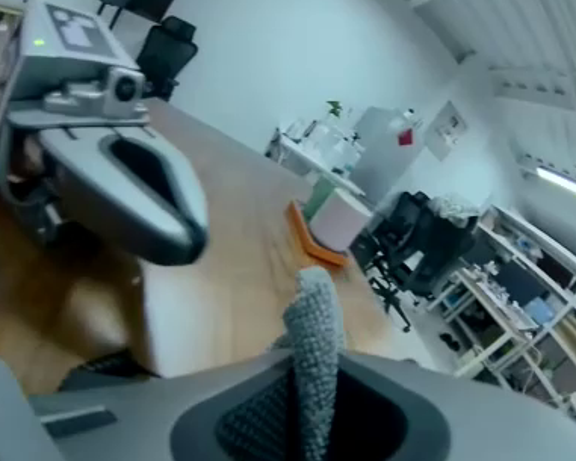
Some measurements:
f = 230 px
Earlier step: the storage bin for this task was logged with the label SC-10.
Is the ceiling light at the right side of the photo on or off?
The ceiling light is on.
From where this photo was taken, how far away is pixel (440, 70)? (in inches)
about 75.2 inches
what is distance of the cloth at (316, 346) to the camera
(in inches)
about 3.4 inches
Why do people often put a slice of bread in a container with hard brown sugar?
Moisture from the bread helps soften the sugar.
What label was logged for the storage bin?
The storage bin was logged with the label SC-10.
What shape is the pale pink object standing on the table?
Roughly cylindrical
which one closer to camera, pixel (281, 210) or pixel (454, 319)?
pixel (281, 210)
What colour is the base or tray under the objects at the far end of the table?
Orange
